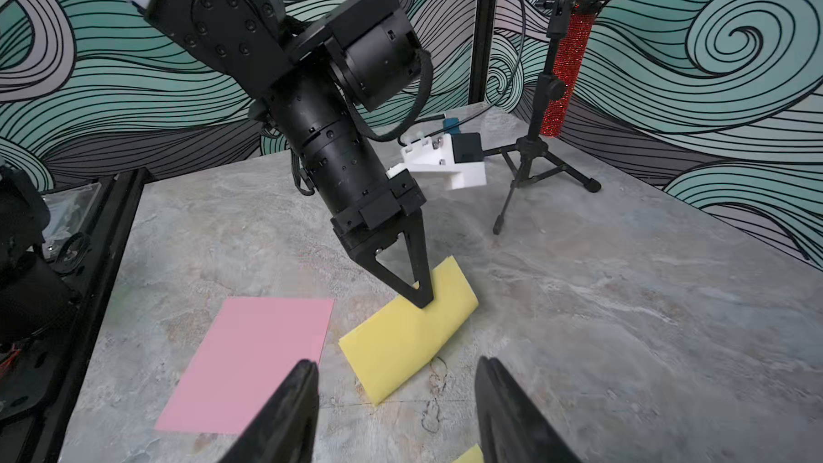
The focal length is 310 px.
Q1. What side-to-side motion aligns the claw with the pink paper at x=264, y=332 (cm)?
A1. Left 12.9 cm.

Q2. The gripper tips — how far from the yellow paper at x=395, y=342 (cm)?
A2. Approx. 16.6 cm.

Q3. Robot, how far forward along the approach axis is the pink paper at x=264, y=332 from your fingertips (cm)?
A3. Approx. 15.7 cm.

